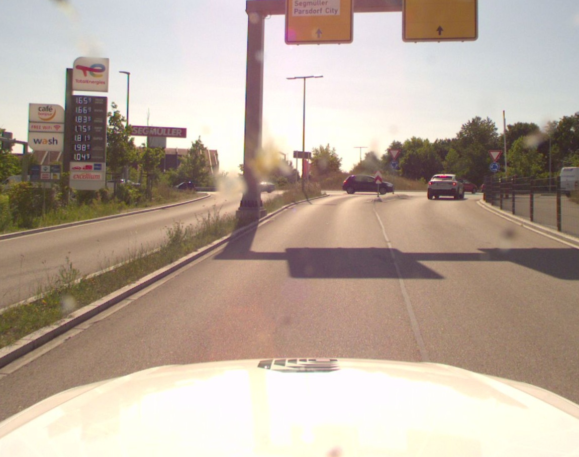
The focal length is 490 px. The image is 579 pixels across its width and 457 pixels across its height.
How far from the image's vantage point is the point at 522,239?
11.0 meters

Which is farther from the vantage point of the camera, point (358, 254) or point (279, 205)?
point (279, 205)

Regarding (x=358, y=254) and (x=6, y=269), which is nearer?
(x=6, y=269)

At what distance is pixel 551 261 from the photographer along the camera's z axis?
27.5 ft

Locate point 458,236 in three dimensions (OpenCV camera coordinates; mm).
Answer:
(4025, 162, 11714)

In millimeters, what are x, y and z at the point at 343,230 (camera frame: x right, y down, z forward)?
(1465, 18, 13292)

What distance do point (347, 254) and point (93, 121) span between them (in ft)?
46.8

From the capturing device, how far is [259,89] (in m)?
16.4

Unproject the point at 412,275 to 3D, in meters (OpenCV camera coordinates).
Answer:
(1.82, 0.67, 7.34)

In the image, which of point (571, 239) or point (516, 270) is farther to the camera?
point (571, 239)

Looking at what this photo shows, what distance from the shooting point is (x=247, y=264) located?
866 centimetres

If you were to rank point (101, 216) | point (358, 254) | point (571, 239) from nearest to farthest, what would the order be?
point (358, 254) < point (571, 239) < point (101, 216)

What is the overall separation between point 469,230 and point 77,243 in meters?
9.67

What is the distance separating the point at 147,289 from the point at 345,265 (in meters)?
3.29

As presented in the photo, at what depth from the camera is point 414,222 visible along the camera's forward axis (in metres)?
15.1

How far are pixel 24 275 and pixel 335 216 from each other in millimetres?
11635

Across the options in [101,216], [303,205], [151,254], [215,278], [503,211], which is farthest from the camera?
[303,205]

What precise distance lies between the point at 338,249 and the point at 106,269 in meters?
4.54

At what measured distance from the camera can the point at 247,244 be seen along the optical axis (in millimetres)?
11072

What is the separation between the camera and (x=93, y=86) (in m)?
19.2

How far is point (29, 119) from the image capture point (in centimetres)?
1890

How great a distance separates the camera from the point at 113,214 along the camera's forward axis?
17283 mm

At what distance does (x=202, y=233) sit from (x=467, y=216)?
9702 mm
